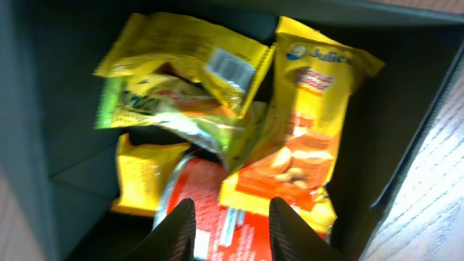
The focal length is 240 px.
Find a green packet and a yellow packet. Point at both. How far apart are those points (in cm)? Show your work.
Green packet: at (152, 98), depth ≈ 15.5 cm
Yellow packet: at (147, 160), depth ≈ 17.8 cm
Gap in the image plane ≈ 4.5 cm
Depth gap = 17.8 - 15.5 = 2.3 cm
Straight-line distance = √(gap in the image plane² + depth gap²) = √(4.5² + 2.3²) = 5.1 cm
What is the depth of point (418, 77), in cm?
9.4
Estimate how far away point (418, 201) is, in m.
0.17
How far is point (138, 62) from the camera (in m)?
0.15
